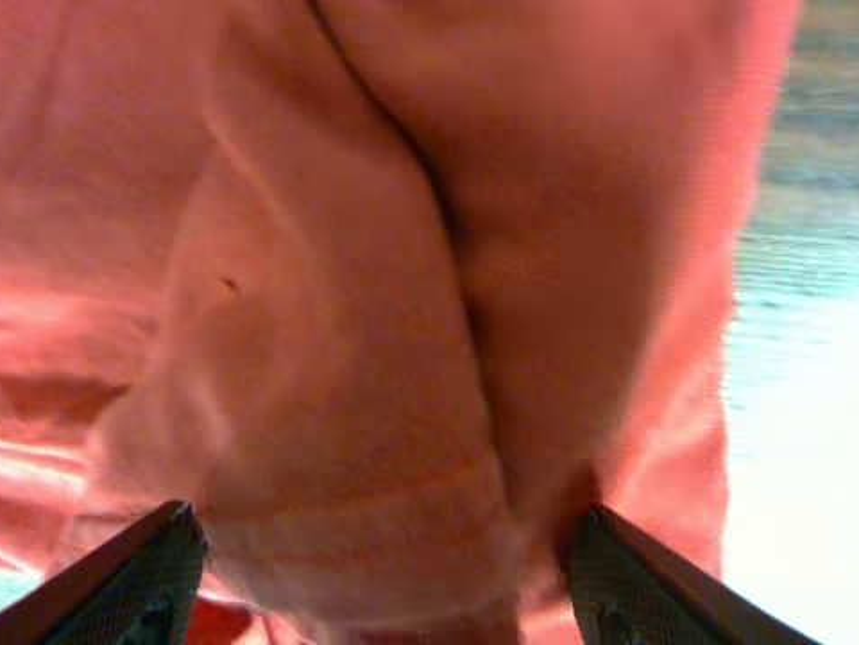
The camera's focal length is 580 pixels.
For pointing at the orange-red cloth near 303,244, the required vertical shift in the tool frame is up.
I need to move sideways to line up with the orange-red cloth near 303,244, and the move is 1.4 cm left.
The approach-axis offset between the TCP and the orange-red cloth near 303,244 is 2.4 cm.
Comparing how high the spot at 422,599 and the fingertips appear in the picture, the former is lower.
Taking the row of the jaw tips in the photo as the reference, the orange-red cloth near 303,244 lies above it.
